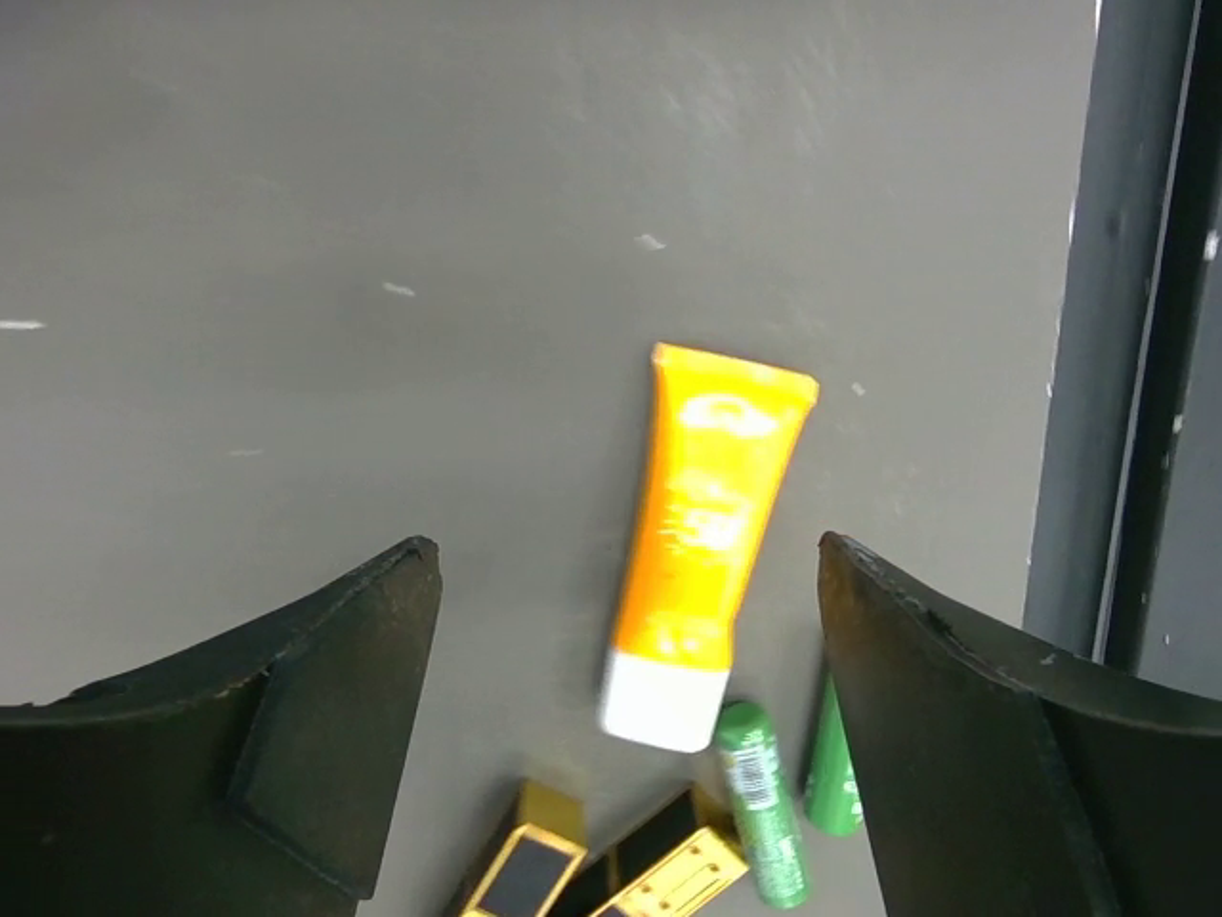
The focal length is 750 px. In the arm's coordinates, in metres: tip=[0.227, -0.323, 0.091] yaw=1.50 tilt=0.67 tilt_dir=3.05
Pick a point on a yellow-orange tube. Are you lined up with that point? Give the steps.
Yellow-orange tube: pixel (701, 530)
Going straight down, the gripper lands at: (623, 474)
Error right in the picture ≈ 0.022 m
Error up in the picture ≈ -0.012 m
Picture right, in the arm's axes = (cos(yaw), sin(yaw)) = (cos(1.50), sin(1.50)) = (0.071, 0.997)
Picture up, in the arm's axes = (-sin(yaw), cos(yaw)) = (-0.997, 0.071)
Move = error right × picture right + error up × picture up = 0.022 × (0.071, 0.997) + (-0.012) × (-0.997, 0.071) = (0.014, 0.021) m
Goal = tip + move = (0.227, -0.323) + (0.014, 0.021) = (0.241, -0.302) m
Length of the move = √(0.014² + 0.021²) = 0.025 m
Lined up (within 0.02 m)? 0.025 ≥ 0.02, so no
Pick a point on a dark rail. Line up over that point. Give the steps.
Dark rail: pixel (1127, 325)
Going straight down, the gripper lands at: (623, 474)
Error right in the picture ≈ 0.154 m
Error up in the picture ≈ 0.043 m
Picture right, in the arm's axes = (cos(yaw), sin(yaw)) = (cos(1.50), sin(1.50)) = (0.071, 0.997)
Picture up, in the arm's axes = (-sin(yaw), cos(yaw)) = (-0.997, 0.071)
Move = error right × picture right + error up × picture up = 0.154 × (0.071, 0.997) + 0.043 × (-0.997, 0.071) = (-0.032, 0.157) m
Goal = tip + move = (0.227, -0.323) + (-0.032, 0.157) = (0.195, -0.166) m
Length of the move = √((-0.032)² + 0.157²) = 0.160 m
Lined up before the move (within 0.02 m)? 0.160 ≥ 0.02, so no
